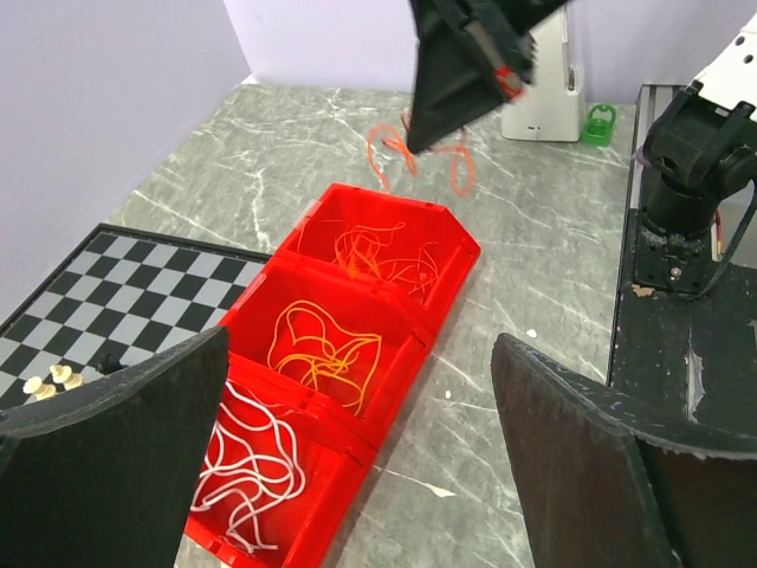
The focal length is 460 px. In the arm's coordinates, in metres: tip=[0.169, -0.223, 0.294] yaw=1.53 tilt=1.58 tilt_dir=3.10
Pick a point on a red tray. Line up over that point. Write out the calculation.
Red tray: at (345, 207)
Going straight down, the gripper lands at: (429, 536)
Gap right in the image ≈ -0.072 m
Gap up in the image ≈ 0.332 m
Image right, in the arm's axes = (cos(yaw), sin(yaw)) = (cos(1.53), sin(1.53)) = (0.041, 0.999)
Image up, in the arm's axes = (-sin(yaw), cos(yaw)) = (-0.999, 0.041)
Move = gap right · image right + gap up · image up = -0.072 · (0.041, 0.999) + 0.332 · (-0.999, 0.041) = (-0.335, -0.058) m
Goal = tip + move = (0.169, -0.223) + (-0.335, -0.058) = (-0.166, -0.281) m
Distance to move = √((-0.335)² + (-0.058)²) = 0.340 m
Lined up before moving (within 0.02 m)? 0.340 ≥ 0.02, so no
